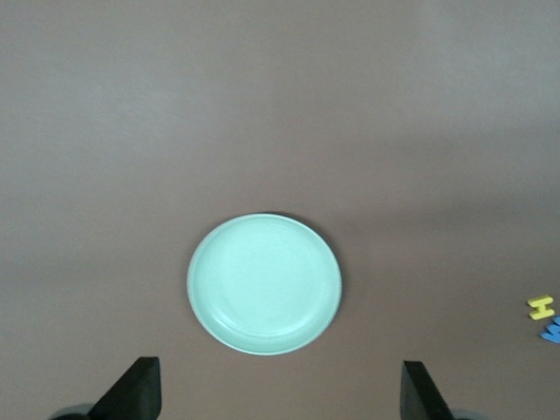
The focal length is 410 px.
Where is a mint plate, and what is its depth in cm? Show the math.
Position in the image: (265, 285)
Edges: (187, 284), (342, 284)
Size in pixels = 342 - 187 = 155 px
Physical size: about 20.3 cm
Distance from the camera = focal length * physical size / size in pixels = 410 * 20.3 / 155 = 53.7 cm
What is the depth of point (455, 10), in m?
0.49
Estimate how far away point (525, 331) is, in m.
0.60
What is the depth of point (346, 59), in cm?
49.9
